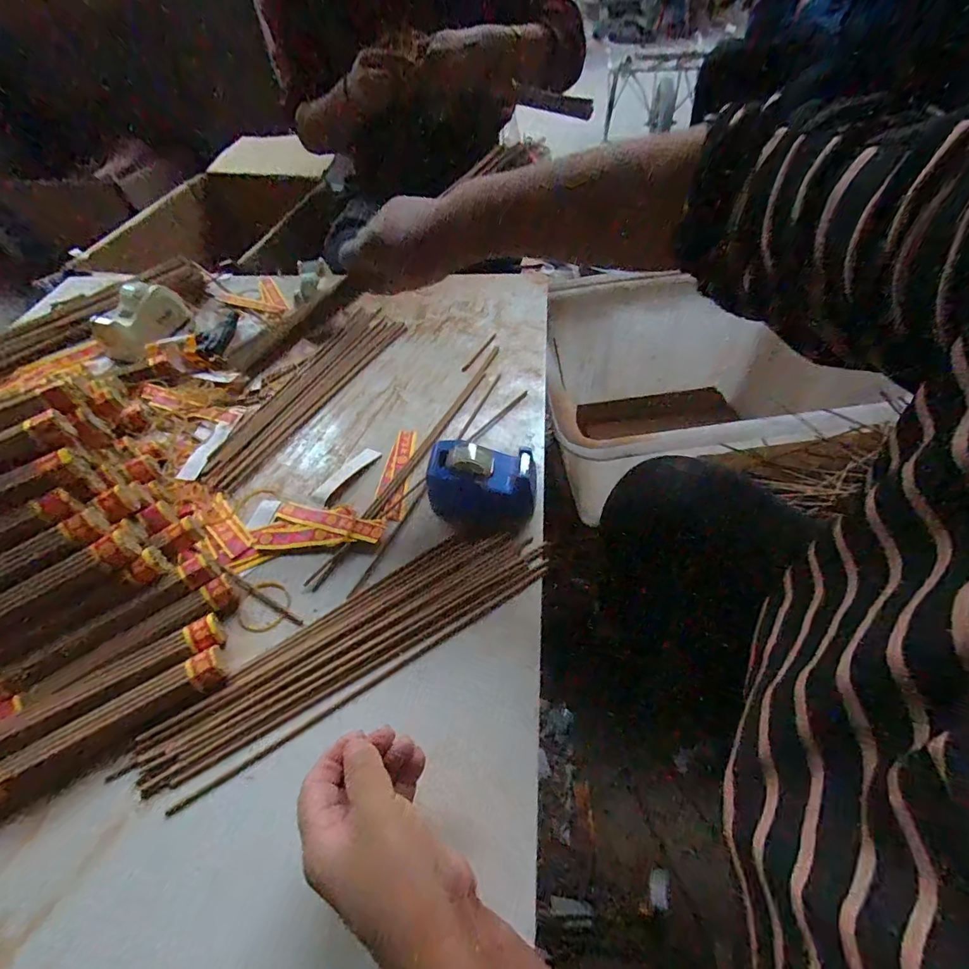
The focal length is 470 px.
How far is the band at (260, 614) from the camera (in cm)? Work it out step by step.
Endpoints: (263, 580), (263, 634)
Actual size ≈ 4.6 cm
Size in pixels = 634 - 580 = 54 px
Distance = focal length * actual size / size in pixels = 470 * 4.6 / 54 = 40.0 cm
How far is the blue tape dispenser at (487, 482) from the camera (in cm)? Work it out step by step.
Endpoints: (426, 487), (536, 487)
Actual size ≈ 10.2 cm
Size in pixels = 536 - 426 = 110 px
Distance = focal length * actual size / size in pixels = 470 * 10.2 / 110 = 43.6 cm
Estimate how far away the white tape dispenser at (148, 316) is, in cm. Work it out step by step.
Endpoints: (105, 354), (183, 299)
Actual size ≈ 13.0 cm
Size in pixels = sqrt((183 - 105)^2 + (354 - 299)^2) = 95 px
Distance = focal length * actual size / size in pixels = 470 * 13.0 / 95 = 64.3 cm
